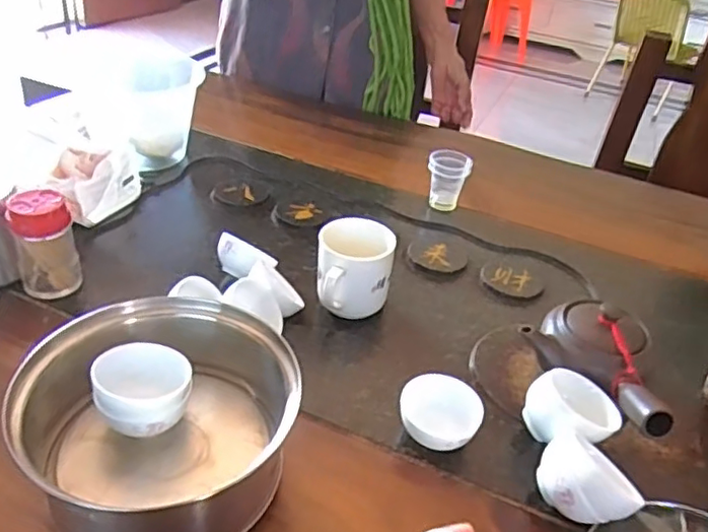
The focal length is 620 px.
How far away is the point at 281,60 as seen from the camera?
104.8cm

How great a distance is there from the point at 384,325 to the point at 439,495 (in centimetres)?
19.9

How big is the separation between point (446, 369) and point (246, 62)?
0.721 meters

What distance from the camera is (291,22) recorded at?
3.330ft

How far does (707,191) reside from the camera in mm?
1299

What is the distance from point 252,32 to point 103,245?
52.0 cm

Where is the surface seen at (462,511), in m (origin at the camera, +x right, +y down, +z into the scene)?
(0.076, 0.172, 0.434)

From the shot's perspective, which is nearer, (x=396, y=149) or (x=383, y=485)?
(x=383, y=485)

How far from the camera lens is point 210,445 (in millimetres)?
417

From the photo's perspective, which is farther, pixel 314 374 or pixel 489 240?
pixel 489 240

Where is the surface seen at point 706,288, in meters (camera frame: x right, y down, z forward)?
(0.390, 0.025, 0.683)

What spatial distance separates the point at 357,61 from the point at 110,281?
1.907 feet

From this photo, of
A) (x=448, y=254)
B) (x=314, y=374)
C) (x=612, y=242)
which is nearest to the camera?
(x=314, y=374)

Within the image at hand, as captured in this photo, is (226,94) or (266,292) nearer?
(266,292)

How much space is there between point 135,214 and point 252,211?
13.3 centimetres

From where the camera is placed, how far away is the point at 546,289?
65.4 cm

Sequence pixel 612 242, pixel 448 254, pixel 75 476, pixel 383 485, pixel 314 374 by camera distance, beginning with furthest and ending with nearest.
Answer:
1. pixel 612 242
2. pixel 448 254
3. pixel 314 374
4. pixel 383 485
5. pixel 75 476

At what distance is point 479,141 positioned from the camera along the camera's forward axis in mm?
969

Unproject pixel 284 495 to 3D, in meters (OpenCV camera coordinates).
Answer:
(-0.047, 0.154, 0.415)

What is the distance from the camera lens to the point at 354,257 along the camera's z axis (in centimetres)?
56.8

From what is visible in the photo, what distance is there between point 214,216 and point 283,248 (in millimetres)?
102

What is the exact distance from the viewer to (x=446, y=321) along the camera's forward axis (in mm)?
612

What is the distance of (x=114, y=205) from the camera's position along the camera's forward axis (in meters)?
0.679
